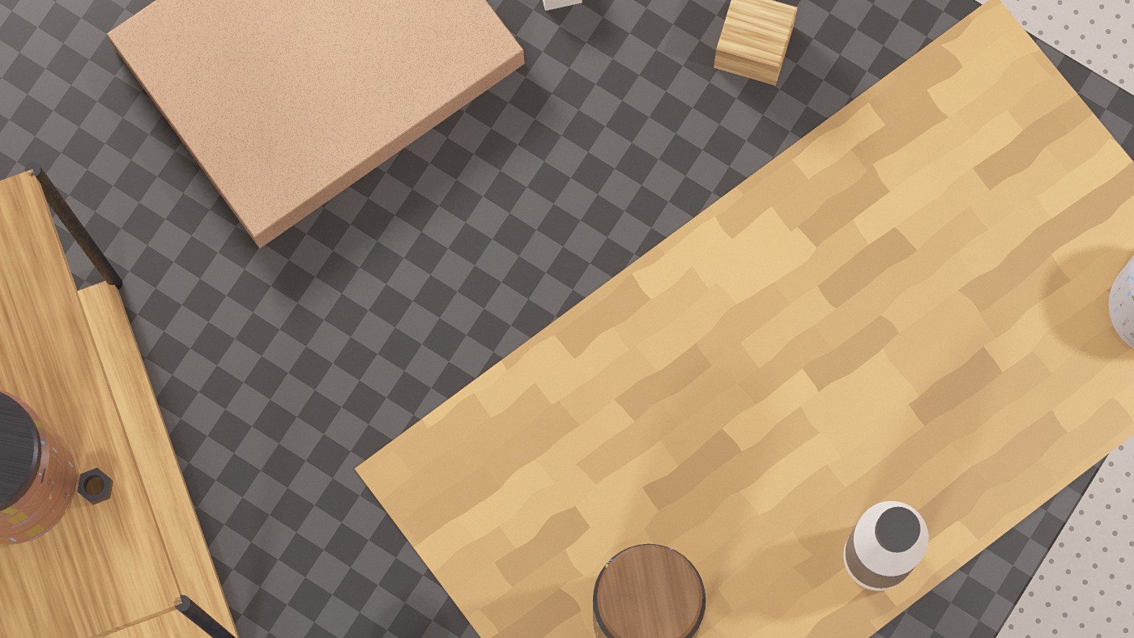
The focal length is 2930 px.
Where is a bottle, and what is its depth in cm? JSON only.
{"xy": [885, 546], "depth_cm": 199.1}
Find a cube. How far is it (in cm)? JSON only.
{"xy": [755, 39], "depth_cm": 216.8}
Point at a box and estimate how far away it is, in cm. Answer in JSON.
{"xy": [308, 88], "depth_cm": 217.6}
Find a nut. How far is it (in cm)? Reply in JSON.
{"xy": [88, 477], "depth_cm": 181.2}
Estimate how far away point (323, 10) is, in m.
2.19
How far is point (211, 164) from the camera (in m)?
2.17
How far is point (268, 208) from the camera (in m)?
2.16
